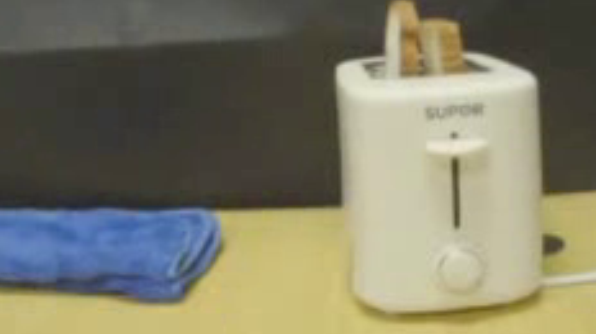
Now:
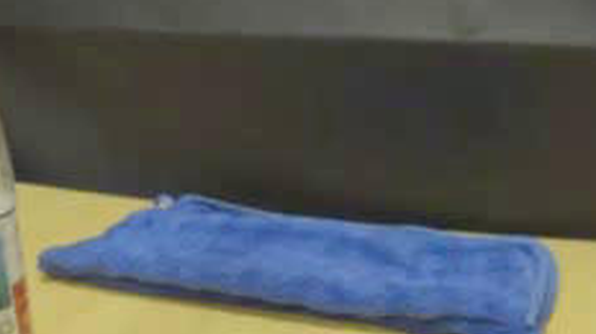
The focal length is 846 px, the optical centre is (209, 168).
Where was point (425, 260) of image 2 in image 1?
[102, 234]
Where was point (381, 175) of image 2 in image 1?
[79, 170]
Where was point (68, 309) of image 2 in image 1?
out of view
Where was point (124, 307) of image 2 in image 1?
out of view
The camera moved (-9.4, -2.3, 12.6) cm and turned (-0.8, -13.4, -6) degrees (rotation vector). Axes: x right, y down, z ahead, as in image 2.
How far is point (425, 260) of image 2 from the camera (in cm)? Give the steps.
Same point in image 1: (102, 234)
Lens distortion: too large to triangulate
Estimated depth ≈ 59.6 cm
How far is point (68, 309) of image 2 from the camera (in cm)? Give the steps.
Same point in image 1: out of view, so can't triangulate
Estimated depth ≈ 58.6 cm
